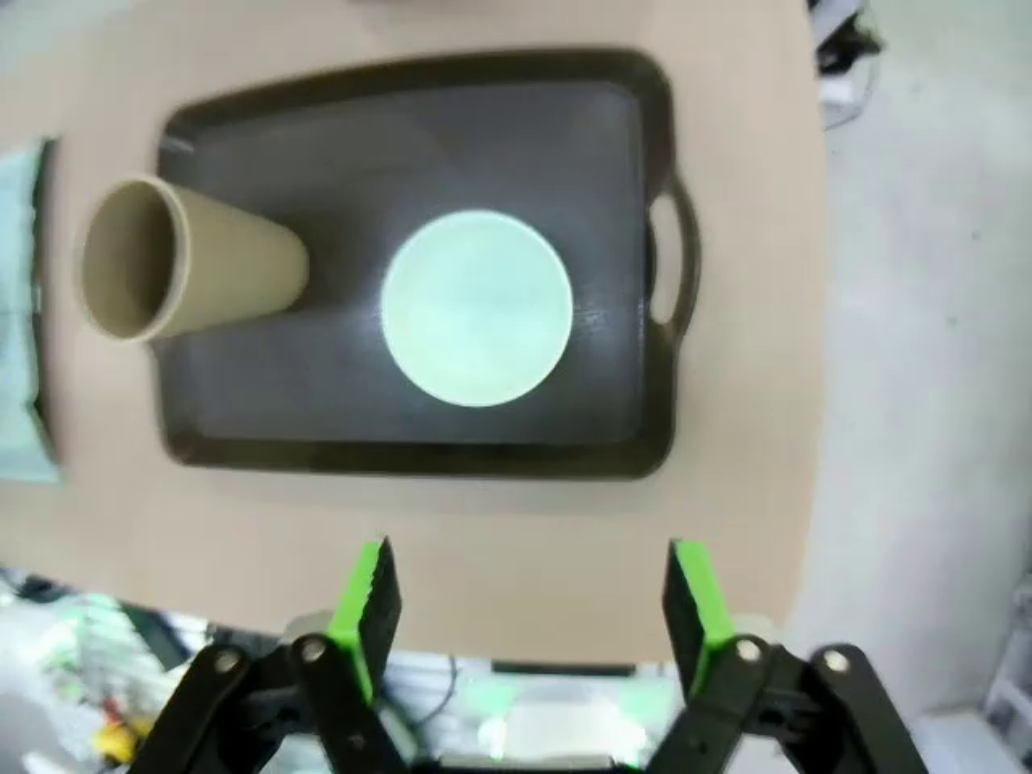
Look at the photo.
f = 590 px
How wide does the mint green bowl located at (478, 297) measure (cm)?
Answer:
about 11.3 centimetres
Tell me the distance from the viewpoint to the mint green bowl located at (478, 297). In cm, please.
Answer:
about 34.9 centimetres
